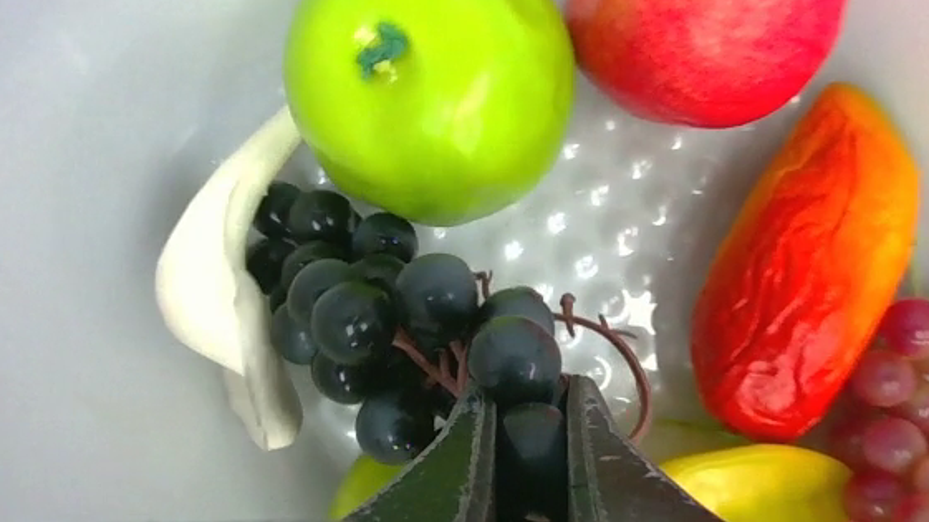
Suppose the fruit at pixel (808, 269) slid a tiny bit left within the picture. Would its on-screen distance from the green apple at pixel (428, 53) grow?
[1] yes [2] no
[2] no

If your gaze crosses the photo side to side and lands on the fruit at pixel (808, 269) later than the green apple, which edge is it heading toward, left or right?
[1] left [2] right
[2] right

